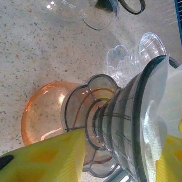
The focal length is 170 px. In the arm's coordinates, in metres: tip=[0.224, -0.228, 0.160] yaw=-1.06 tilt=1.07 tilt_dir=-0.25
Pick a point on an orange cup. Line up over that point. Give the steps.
Orange cup: at (40, 112)
Where the gripper would land: (116, 139)
Error right in the picture ≈ 0.032 m (measured in the arm's xy plane; from this camera angle, the point appears left of the landing spot)
Error up in the picture ≈ 0.015 m
Picture right, in the arm's axes = (cos(yaw), sin(yaw)) = (cos(-1.06), sin(-1.06)) = (0.489, -0.872)
Picture up, in the arm's axes = (-sin(yaw), cos(yaw)) = (0.872, 0.489)
Move = error right × picture right + error up × picture up = 0.032 × (0.489, -0.872) + 0.015 × (0.872, 0.489) = (0.029, -0.021) m
Target = tip + move = (0.224, -0.228) + (0.029, -0.021) = (0.253, -0.249) m
Distance to move = √(0.029² + (-0.021)²) = 0.036 m
Already lined up (within 0.02 m)? 0.036 ≥ 0.02, so no
